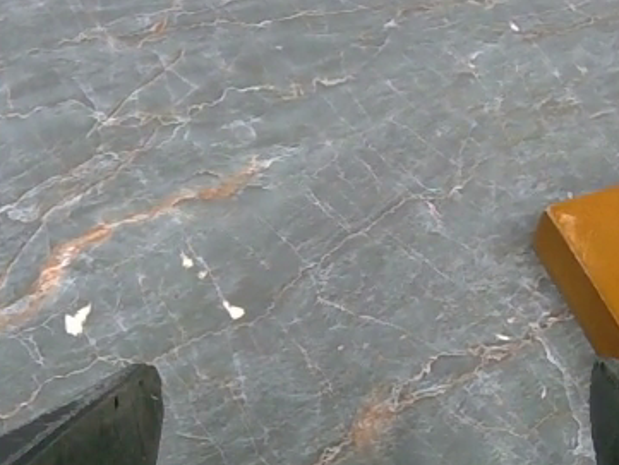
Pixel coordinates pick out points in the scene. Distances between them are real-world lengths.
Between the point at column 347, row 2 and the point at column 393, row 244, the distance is 12.7 centimeters.
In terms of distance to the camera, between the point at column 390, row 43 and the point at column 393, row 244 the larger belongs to the point at column 390, row 43.
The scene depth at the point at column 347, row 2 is 32.6 centimeters.
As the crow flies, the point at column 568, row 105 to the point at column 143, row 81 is 16.6 centimeters.
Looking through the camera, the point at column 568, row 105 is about 29.1 centimeters away.
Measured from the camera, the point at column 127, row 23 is 31.5 centimeters away.
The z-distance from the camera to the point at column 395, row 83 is 29.7 centimeters.
